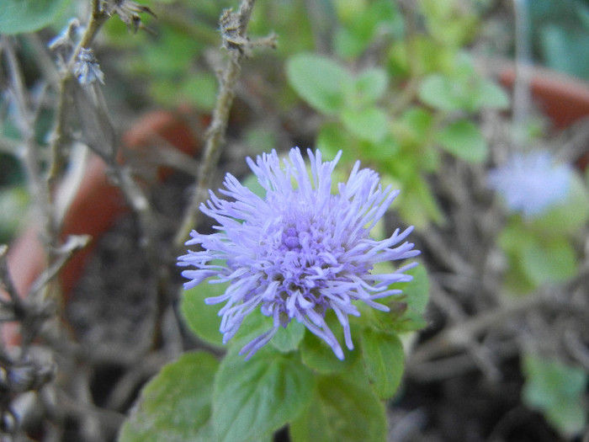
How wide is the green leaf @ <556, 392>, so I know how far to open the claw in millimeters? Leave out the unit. 13
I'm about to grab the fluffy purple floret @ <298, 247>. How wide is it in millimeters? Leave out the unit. 27
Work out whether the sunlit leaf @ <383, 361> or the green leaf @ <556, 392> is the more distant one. green leaf
